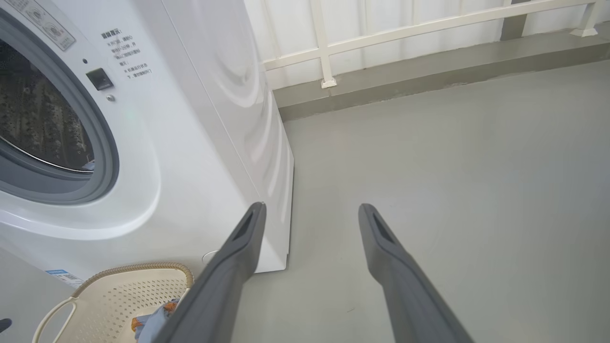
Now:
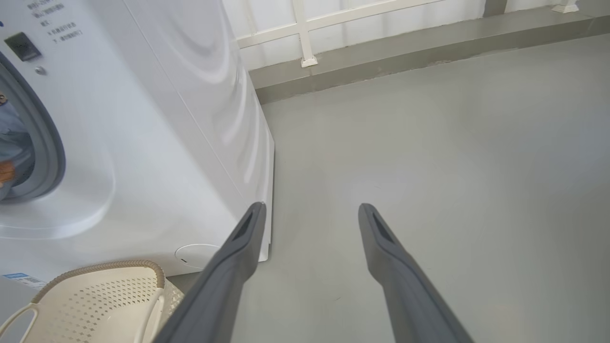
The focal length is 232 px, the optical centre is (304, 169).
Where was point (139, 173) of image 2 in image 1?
[181, 184]
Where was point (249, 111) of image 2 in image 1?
[273, 129]
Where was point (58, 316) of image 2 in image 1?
[92, 311]
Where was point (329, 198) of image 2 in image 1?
[345, 213]
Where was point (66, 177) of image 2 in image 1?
[116, 186]
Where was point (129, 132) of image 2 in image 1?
[178, 150]
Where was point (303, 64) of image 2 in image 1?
[323, 85]
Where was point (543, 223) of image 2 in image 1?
[558, 246]
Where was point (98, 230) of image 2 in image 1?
[138, 233]
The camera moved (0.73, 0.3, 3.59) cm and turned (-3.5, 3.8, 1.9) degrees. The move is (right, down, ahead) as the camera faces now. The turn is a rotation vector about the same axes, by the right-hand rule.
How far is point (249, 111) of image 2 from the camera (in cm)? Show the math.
In image 1: (273, 129)
Lens distortion: small
Without the rotation = (273, 129) rotated by (3.5, -3.8, -1.9) degrees = (255, 115)
Disparity in x = 255 - 249 = 6 px, too small to triangulate
Depth by eye ≈ 53.5 cm
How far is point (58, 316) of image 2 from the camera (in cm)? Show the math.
In image 1: (92, 311)
Lens distortion: too large to triangulate
Depth by eye ≈ 40.5 cm
